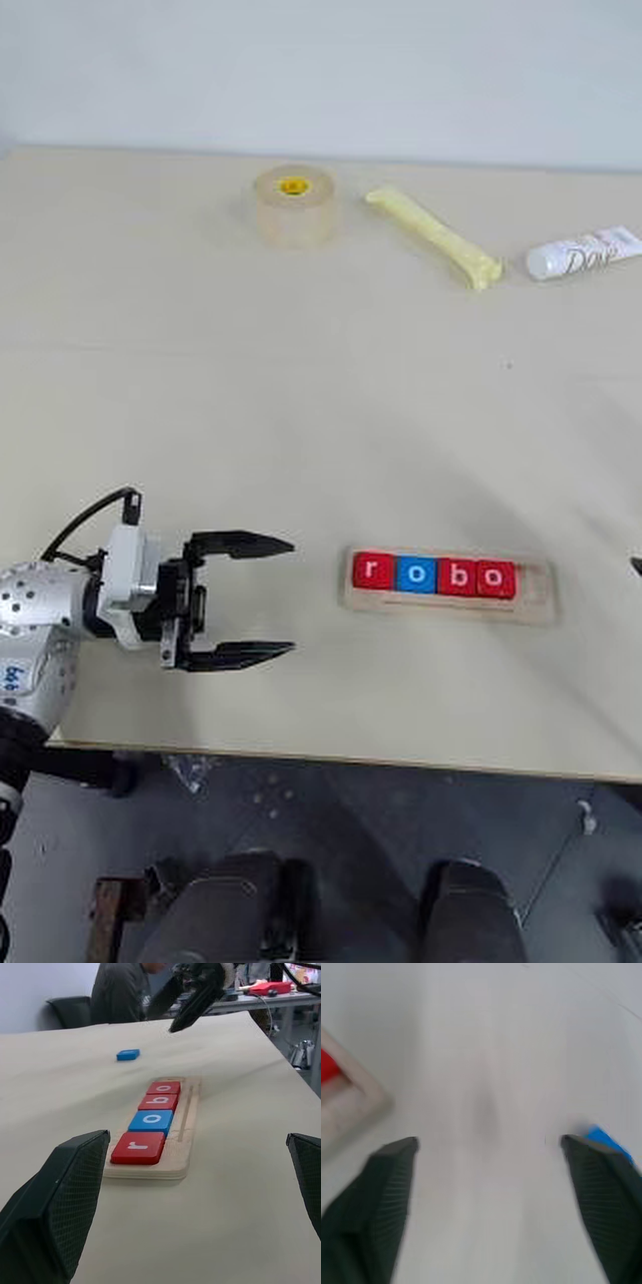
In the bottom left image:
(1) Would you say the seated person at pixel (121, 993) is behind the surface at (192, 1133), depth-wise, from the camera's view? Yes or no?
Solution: Yes
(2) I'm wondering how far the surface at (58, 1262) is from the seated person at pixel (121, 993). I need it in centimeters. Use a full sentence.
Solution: The 3D distance between the seated person at pixel (121, 993) and the surface at (58, 1262) comes to 103.0 centimeters.
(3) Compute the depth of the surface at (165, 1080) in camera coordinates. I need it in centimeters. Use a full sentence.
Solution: The estimated depth of the surface at (165, 1080) from the camera is 34.9 centimeters.
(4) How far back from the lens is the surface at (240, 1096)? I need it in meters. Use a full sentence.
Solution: Seen from the camera, the surface at (240, 1096) lies at a depth of 0.294 meters.
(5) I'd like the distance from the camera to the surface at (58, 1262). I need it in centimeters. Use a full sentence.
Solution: The distance from the camera to the surface at (58, 1262) is 6.5 centimeters.
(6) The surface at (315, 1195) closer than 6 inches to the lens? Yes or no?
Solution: Yes
